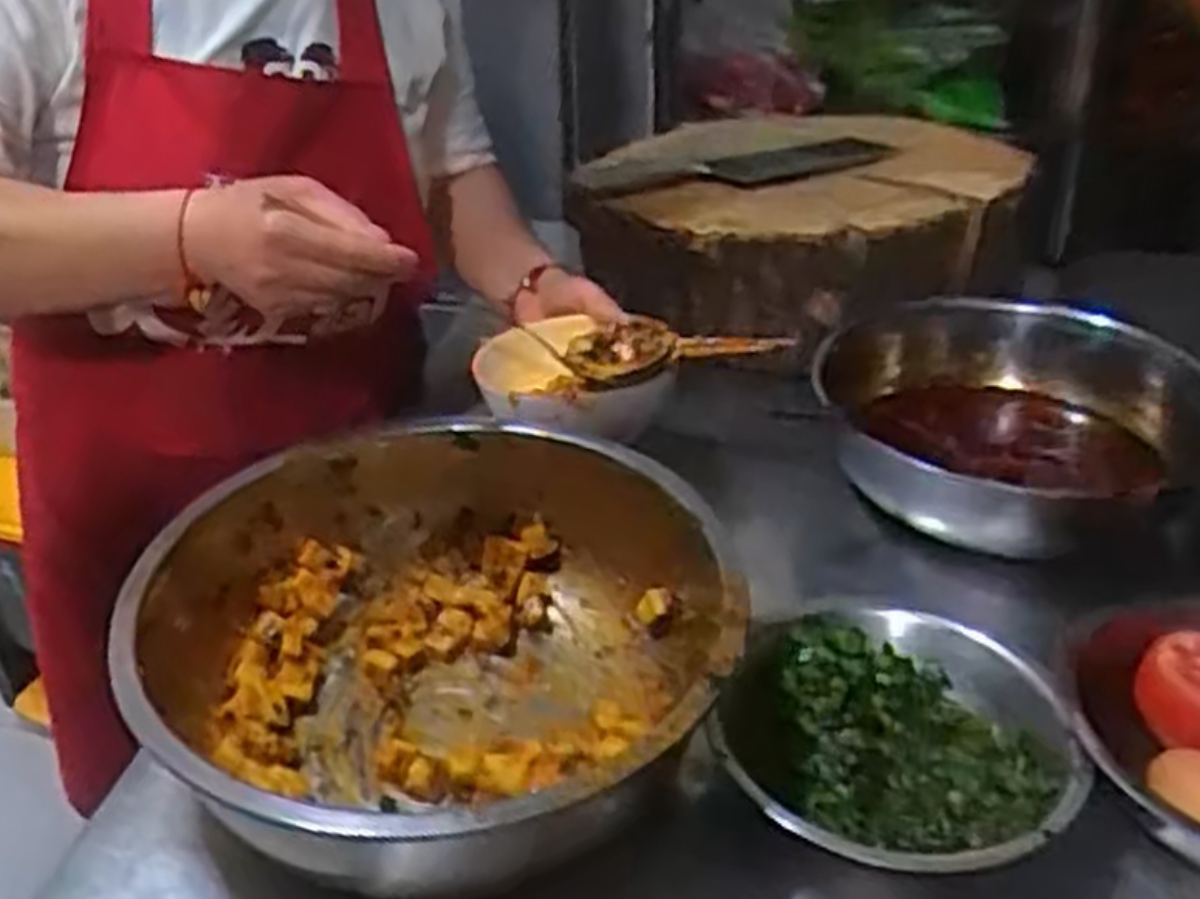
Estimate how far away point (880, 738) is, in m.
0.55
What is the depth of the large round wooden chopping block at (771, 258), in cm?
101.5
